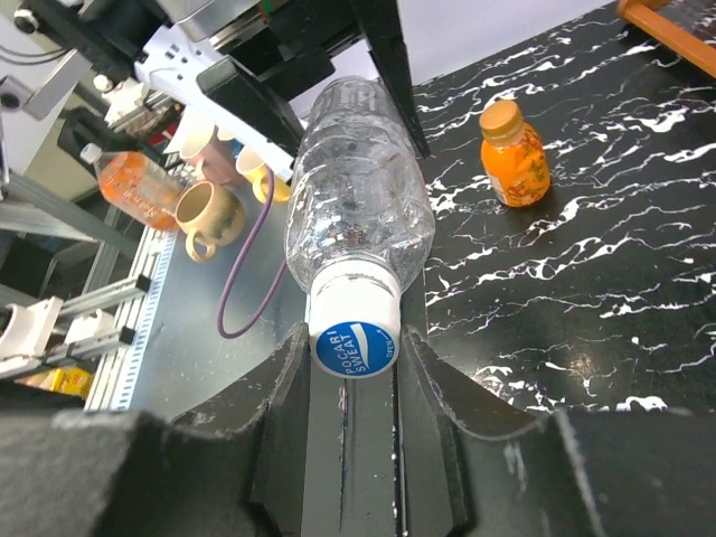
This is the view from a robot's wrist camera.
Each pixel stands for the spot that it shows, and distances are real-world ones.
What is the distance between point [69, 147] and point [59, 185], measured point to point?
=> about 35.2 inches
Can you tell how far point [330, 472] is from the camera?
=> about 18.5 inches
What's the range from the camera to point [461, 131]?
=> about 24.4 inches
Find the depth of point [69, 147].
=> about 87.5 inches
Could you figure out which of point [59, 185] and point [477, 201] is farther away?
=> point [59, 185]
